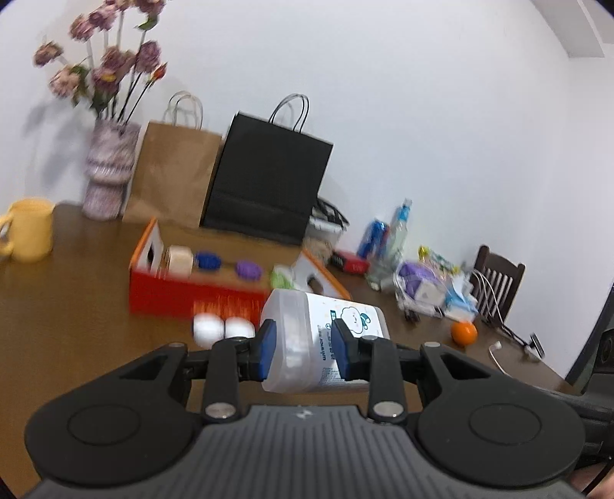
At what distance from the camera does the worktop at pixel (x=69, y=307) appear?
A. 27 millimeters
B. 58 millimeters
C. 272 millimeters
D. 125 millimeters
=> C.
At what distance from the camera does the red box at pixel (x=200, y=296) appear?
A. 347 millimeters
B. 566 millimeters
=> A.
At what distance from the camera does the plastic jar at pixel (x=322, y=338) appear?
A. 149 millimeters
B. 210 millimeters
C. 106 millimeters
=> A.
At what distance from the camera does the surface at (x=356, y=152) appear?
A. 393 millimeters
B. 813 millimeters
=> B.
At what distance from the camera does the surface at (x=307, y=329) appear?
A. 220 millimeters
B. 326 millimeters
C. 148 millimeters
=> C.
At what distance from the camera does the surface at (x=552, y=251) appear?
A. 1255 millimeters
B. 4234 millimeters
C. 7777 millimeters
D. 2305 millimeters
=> A.
